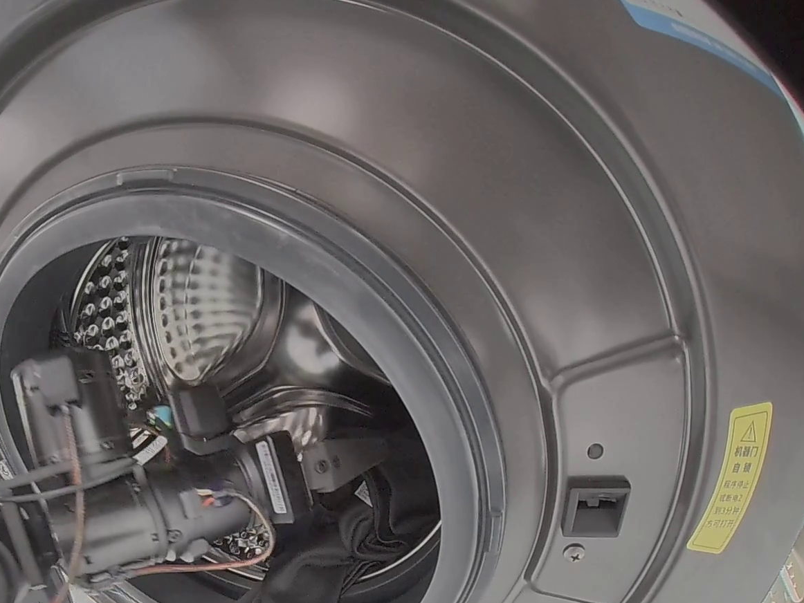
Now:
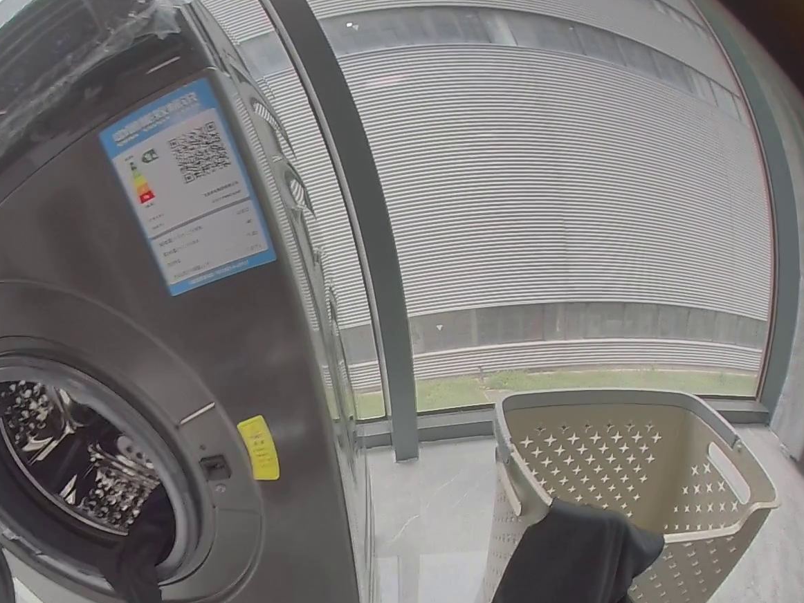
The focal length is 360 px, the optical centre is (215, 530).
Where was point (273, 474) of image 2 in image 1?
[718, 544]
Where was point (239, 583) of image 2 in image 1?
out of view
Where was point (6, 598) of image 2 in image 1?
out of view
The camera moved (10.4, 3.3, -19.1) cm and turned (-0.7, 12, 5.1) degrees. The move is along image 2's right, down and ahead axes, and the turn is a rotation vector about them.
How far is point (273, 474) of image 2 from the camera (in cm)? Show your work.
Match in image 1: (718, 544)
Lens distortion: too large to triangulate
Depth by eye ≈ 27.6 cm
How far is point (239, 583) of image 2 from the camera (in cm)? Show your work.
Match in image 1: out of view, so can't triangulate
Depth by eye ≈ 40.7 cm
